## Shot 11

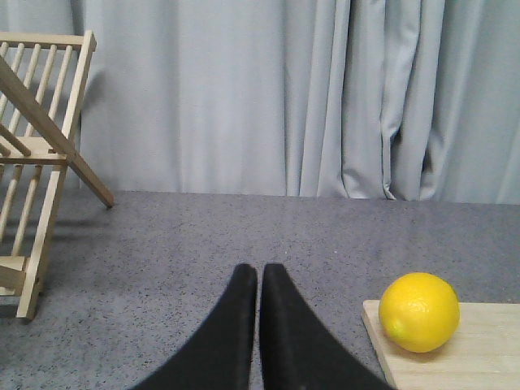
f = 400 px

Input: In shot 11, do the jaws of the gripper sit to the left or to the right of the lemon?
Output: Left.
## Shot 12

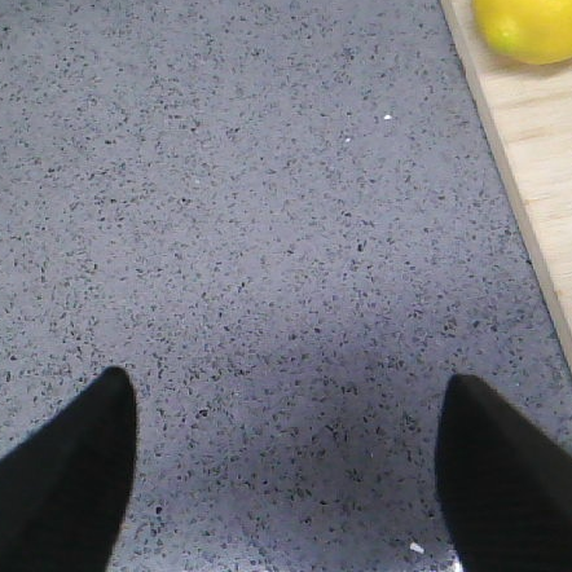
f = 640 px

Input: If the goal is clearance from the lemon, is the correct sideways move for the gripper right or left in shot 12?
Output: Left.
